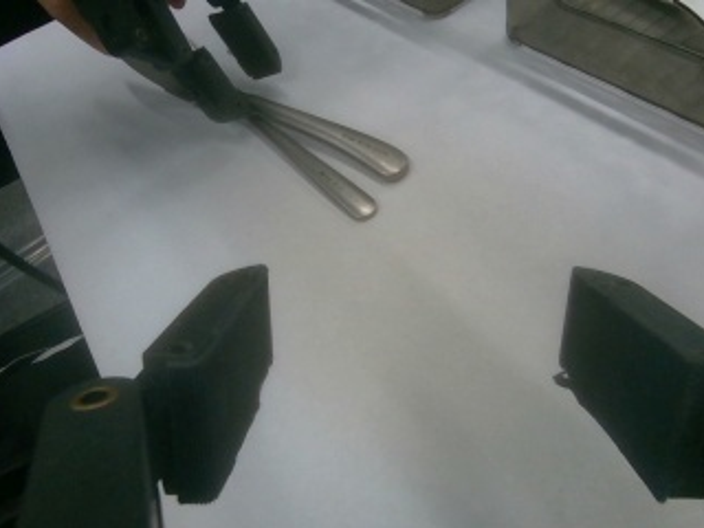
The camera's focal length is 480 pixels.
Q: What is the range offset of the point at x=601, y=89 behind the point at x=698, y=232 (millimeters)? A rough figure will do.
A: It's 53 mm deeper.
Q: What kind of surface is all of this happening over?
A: A plain white tabletop or covering
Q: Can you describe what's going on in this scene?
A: Two dark gripper jaws stand open in the foreground over a pale surface. Beyond them, another dark gripping device at the upper left holds a couple of metal utensils with their handles pointing out. Part of a metal mesh-like container shows at the upper right.
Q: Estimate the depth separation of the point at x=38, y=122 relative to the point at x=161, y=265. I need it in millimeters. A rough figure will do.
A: About 99 mm.
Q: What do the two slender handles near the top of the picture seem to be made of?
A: They seem to be made of shiny, silver-coloured metal.
